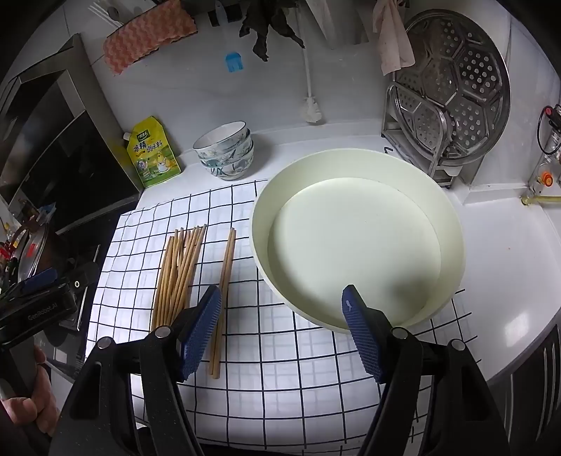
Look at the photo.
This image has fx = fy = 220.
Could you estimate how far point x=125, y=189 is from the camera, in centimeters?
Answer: 47.1 cm from the camera.
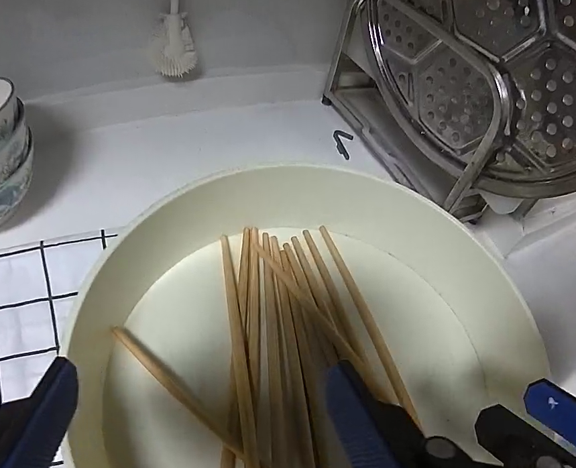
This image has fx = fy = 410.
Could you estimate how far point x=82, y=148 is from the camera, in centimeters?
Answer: 36.1 cm from the camera.
